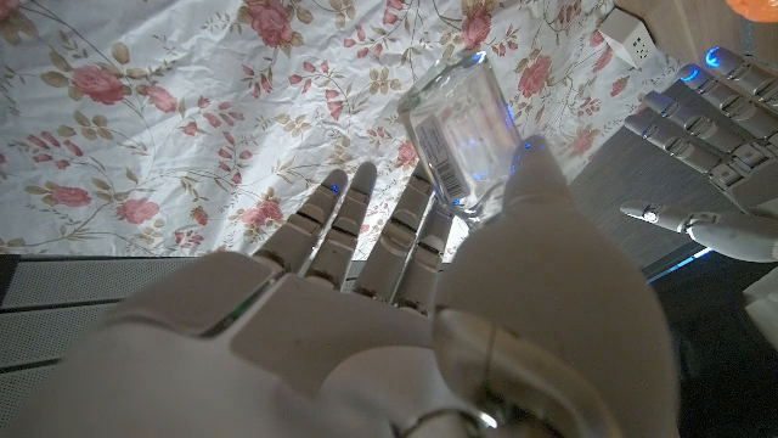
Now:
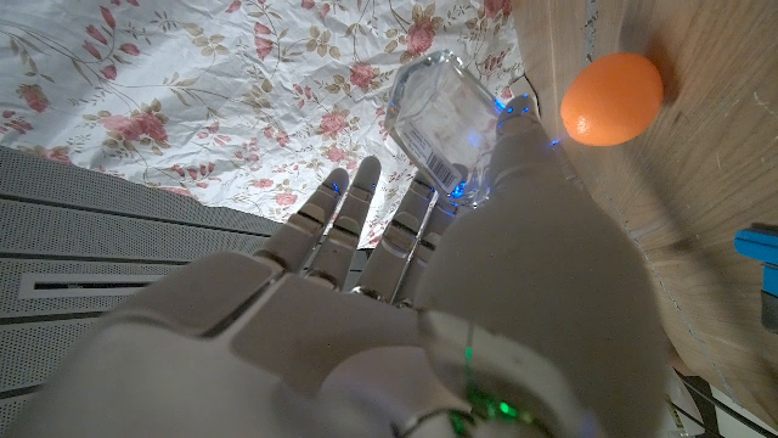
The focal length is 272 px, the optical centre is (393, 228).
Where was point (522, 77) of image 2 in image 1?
[613, 11]
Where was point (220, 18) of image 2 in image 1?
[299, 100]
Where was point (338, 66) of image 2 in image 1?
[401, 95]
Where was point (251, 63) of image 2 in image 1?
[329, 128]
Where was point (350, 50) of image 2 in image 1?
[409, 75]
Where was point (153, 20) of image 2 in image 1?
[255, 125]
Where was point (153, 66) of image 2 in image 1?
[262, 161]
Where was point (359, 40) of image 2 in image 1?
[415, 62]
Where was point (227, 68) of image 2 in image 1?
[313, 140]
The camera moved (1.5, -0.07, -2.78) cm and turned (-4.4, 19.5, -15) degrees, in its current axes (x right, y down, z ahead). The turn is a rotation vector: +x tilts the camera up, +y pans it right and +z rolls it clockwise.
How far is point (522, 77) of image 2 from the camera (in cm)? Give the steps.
In image 1: (613, 11)
Lens distortion: small, but non-square pixels can throw off triangulation
Estimated depth ≈ 72.7 cm
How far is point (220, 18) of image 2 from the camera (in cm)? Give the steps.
In image 1: (299, 100)
Lens distortion: small, but non-square pixels can throw off triangulation
Estimated depth ≈ 40.6 cm
